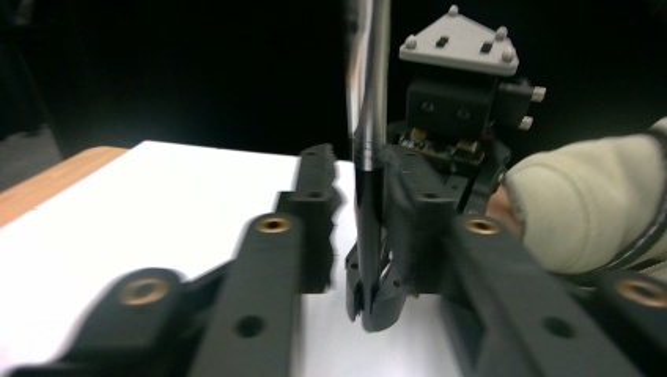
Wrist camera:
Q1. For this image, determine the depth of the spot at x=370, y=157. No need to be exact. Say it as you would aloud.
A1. one hundred two millimetres

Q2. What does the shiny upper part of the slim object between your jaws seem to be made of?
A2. Metal

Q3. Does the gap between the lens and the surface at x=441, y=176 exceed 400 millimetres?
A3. no

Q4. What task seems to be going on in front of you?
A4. Handling a slim utensil or tool

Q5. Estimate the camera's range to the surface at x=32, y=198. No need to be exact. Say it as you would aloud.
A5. four hundred twenty-eight millimetres

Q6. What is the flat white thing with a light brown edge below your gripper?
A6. A tabletop or work surface

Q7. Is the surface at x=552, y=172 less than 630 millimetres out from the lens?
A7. yes

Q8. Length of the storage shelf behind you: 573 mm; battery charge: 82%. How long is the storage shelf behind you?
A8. 573 mm

